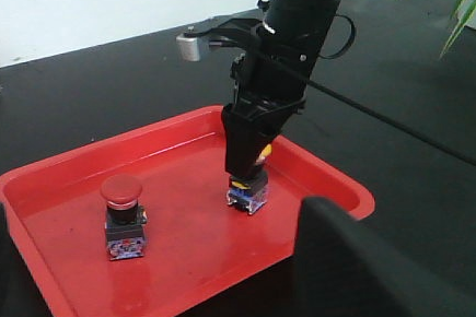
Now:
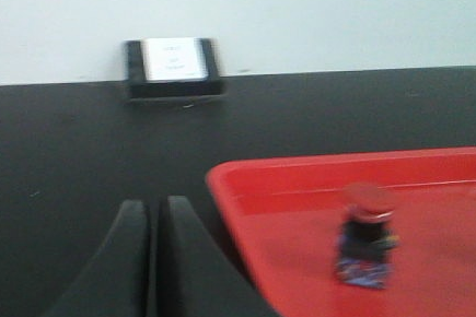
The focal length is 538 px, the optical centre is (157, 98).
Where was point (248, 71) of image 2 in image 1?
[20, 59]
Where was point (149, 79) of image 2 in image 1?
out of view
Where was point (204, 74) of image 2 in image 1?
out of view
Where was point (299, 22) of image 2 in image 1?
[58, 6]
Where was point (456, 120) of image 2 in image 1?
[197, 80]
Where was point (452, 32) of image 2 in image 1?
out of view
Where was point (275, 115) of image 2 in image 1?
[49, 104]
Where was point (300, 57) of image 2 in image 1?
[66, 38]
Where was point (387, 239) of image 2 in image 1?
[140, 217]
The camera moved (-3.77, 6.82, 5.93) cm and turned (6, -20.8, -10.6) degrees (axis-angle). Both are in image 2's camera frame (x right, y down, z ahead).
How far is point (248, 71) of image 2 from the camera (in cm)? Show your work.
Match in image 1: (20, 59)
Lens distortion: small
With the camera's turn undone = (20, 59) rotated by (-6, 20.8, 10.6) degrees = (222, 110)
Disparity in y = 110 − 71 = 39 px
Pixels from centre = 110 − 98 = 12 px
Depth = (focal length × move down − pixels from centre × move ahead) ÷ disparity = (538 × 6.82 − 12 × 5.93) ÷ 39 = (3669.16 − 71.16) ÷ 39 = 3598 ÷ 39 = 92.3 cm
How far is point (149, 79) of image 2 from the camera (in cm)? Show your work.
Match in image 1: out of view, so can't triangulate
Depth ≈ 81.5 cm
